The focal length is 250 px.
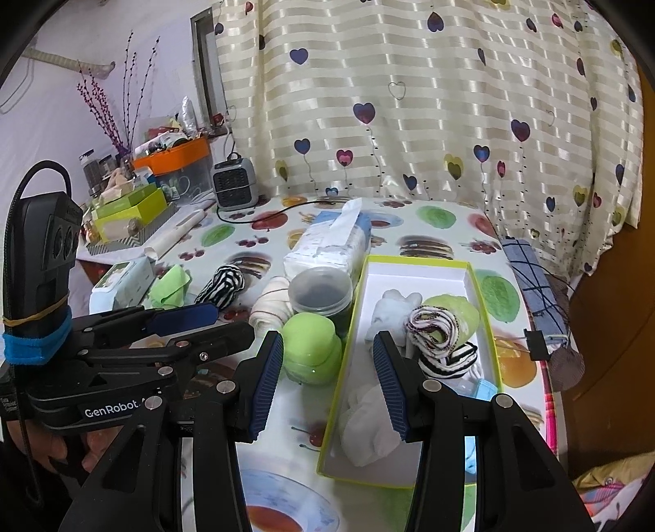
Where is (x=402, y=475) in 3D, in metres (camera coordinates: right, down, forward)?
(0.064, 0.167, 0.153)

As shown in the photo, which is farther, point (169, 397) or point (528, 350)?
point (528, 350)

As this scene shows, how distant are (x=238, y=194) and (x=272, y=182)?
0.571 feet

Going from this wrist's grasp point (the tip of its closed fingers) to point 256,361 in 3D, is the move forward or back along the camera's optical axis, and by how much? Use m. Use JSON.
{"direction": "back", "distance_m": 0.037}

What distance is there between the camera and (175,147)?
2.057ft

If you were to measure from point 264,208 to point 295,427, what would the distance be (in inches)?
20.95

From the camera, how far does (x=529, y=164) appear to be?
49.7cm

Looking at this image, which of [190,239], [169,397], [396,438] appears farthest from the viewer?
[190,239]

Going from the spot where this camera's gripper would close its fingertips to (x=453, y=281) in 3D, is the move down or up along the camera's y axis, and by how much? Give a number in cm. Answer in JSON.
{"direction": "up", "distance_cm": 2.7}

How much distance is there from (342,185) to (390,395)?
68.0 cm

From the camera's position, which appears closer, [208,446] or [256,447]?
[208,446]

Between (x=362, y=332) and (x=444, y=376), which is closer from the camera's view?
(x=444, y=376)

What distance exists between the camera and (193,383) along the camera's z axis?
24.3 cm

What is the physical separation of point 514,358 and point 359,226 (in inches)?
10.63

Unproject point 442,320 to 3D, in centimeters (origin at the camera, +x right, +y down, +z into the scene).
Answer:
(9.7, 3.8, 19.2)

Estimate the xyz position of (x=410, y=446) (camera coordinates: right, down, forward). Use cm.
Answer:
(7.4, 15.0, 17.3)

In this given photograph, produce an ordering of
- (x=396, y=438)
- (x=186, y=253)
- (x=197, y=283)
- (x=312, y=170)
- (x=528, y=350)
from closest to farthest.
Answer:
(x=396, y=438), (x=528, y=350), (x=197, y=283), (x=186, y=253), (x=312, y=170)

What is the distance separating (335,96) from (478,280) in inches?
22.73

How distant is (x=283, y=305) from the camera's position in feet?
0.933

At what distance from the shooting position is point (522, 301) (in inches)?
11.09

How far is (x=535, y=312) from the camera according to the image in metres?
0.468

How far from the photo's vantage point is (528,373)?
0.199m

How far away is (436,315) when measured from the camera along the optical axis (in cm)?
19.5

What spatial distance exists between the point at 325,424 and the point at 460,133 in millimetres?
694

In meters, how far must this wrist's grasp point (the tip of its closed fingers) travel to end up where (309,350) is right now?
0.082

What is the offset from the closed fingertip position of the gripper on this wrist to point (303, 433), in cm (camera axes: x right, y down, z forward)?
(-2.1, 11.0, 7.0)

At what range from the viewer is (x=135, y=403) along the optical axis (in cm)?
6.9
